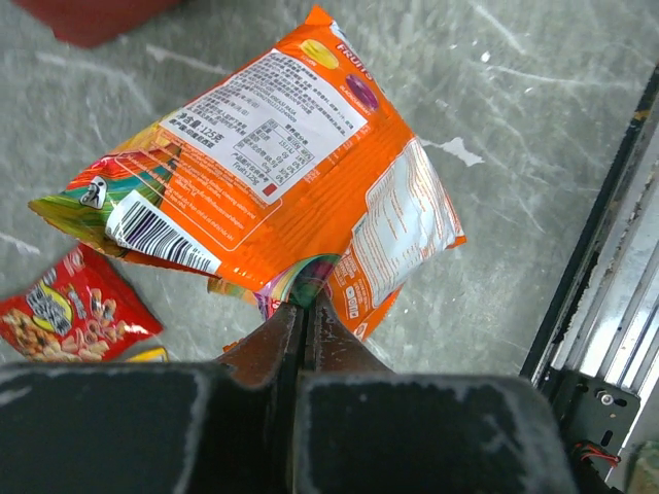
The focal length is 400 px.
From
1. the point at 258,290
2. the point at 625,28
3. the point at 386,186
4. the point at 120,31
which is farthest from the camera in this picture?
the point at 120,31

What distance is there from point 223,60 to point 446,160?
0.729ft

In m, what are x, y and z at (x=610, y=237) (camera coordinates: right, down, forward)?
(0.247, -0.011, 0.349)

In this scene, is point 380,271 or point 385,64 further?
point 385,64

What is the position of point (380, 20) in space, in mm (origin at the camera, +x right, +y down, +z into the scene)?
(46, -202, 351)

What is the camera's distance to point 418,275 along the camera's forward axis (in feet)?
1.21

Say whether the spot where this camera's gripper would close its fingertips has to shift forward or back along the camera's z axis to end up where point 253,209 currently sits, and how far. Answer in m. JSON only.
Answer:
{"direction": "back", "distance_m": 0.027}

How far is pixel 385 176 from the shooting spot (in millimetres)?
156

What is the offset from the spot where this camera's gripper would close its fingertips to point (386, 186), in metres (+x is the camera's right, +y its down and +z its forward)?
(0.021, -0.043, 0.007)

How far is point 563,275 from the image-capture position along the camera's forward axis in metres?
0.36

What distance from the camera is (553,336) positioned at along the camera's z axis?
36.2 cm

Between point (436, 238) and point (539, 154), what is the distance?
225mm

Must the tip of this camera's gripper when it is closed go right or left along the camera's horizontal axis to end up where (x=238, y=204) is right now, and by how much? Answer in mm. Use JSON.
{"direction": "left", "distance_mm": 29}

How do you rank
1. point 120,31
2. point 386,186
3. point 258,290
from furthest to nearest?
1. point 120,31
2. point 386,186
3. point 258,290

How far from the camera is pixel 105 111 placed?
384 millimetres

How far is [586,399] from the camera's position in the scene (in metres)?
0.35

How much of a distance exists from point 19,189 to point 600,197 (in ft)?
1.81

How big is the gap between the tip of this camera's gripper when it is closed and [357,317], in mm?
18

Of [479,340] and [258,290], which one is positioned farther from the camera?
[479,340]

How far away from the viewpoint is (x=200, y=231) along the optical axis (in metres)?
0.12

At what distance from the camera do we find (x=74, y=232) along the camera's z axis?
0.12m

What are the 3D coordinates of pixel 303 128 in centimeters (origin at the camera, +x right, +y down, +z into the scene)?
(-0.9, -4.3, 14.2)

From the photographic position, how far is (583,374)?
1.175 feet

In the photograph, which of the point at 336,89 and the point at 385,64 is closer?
the point at 336,89

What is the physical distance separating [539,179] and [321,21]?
257 mm

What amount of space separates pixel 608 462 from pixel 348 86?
40.3cm

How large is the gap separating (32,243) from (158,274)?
0.14 m
